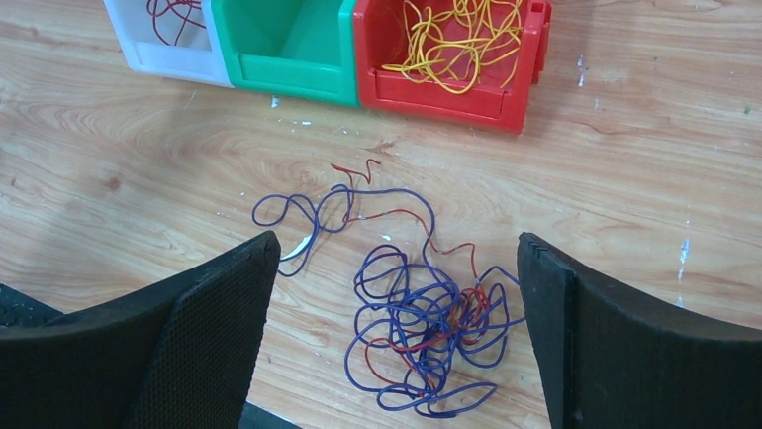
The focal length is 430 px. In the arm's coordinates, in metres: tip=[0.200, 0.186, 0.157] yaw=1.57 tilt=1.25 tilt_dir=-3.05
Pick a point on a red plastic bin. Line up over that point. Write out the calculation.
Red plastic bin: pixel (491, 106)
Spot straight below the gripper: (461, 294)
Error right in the picture ≈ 0.029 m
Error up in the picture ≈ 0.115 m
Picture right, in the arm's axes = (cos(yaw), sin(yaw)) = (cos(1.57), sin(1.57)) = (0.001, 1.000)
Picture up, in the arm's axes = (-sin(yaw), cos(yaw)) = (-1.000, 0.001)
Move = error right · picture right + error up · picture up = 0.029 · (0.001, 1.000) + 0.115 · (-1.000, 0.001) = (-0.115, 0.029) m
Goal = tip + move = (0.200, 0.186) + (-0.115, 0.029) = (0.085, 0.215) m
Distance to move = √((-0.115)² + 0.029²) = 0.119 m
Lined up before moving (within 0.02 m)? 0.119 ≥ 0.02, so no
